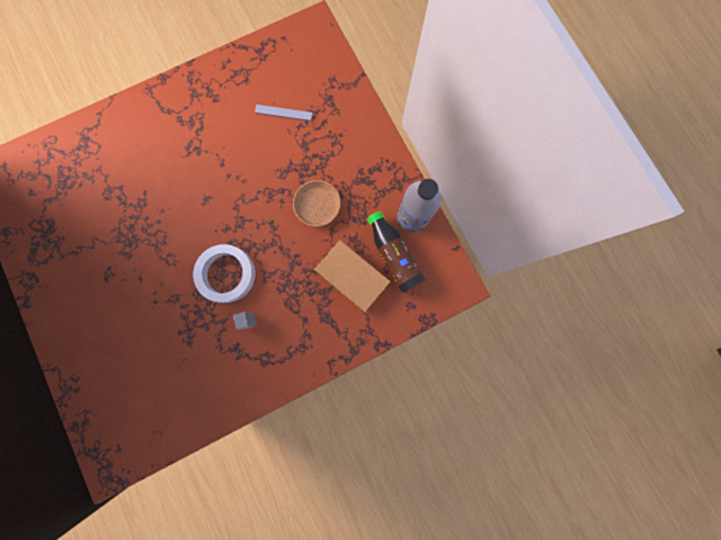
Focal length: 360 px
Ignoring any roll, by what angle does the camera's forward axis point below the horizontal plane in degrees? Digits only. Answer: 82
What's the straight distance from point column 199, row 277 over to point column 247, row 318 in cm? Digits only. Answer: 13
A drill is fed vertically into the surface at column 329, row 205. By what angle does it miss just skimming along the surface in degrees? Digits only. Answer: 87
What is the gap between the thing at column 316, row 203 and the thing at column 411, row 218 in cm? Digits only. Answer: 11
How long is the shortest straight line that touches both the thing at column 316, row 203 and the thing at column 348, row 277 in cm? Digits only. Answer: 4
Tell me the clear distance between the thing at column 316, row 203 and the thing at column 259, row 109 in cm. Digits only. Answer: 13
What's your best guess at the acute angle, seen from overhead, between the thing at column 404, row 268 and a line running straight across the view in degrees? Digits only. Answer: 62
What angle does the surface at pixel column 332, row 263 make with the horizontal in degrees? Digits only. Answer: 0
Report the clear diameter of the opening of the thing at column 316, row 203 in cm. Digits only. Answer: 9
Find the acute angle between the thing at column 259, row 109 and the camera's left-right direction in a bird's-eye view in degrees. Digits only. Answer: 8
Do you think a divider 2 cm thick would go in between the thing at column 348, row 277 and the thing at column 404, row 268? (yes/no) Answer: No
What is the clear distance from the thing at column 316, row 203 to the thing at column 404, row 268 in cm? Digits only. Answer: 6
